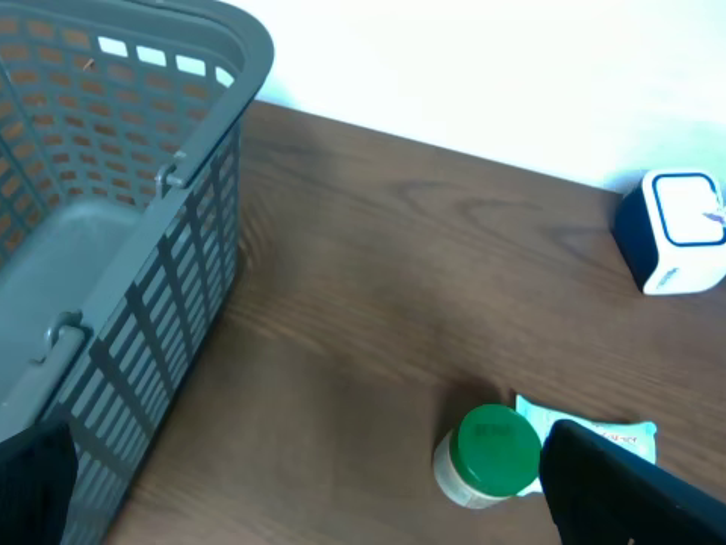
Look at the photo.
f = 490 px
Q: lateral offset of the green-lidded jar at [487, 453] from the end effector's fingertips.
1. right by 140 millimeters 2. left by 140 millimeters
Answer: 1
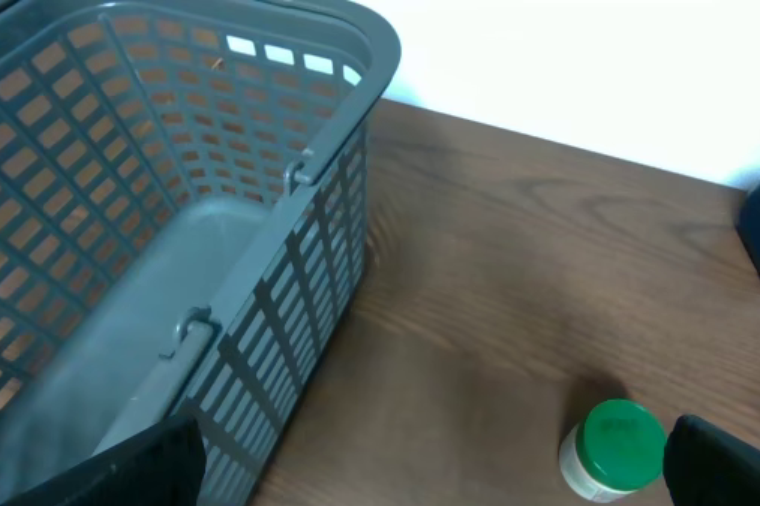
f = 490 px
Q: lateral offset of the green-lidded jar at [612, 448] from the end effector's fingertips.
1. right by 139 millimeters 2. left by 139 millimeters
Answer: 1
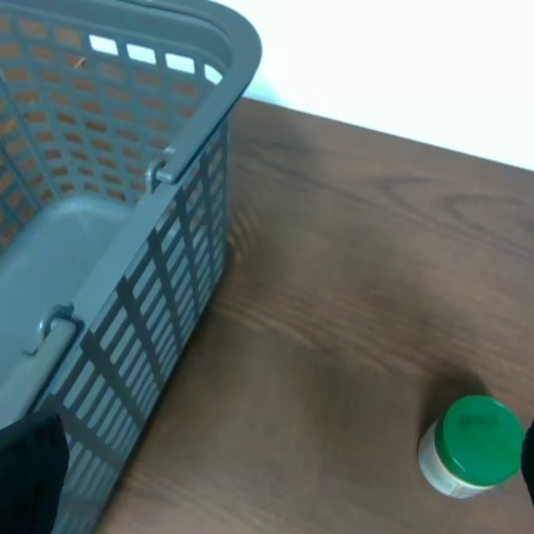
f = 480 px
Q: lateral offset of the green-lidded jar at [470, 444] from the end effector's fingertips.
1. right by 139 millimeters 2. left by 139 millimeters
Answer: 1
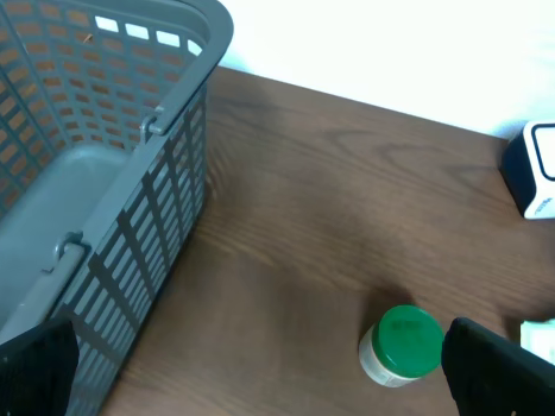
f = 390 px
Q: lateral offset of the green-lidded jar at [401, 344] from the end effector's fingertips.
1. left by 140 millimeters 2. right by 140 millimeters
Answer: 2
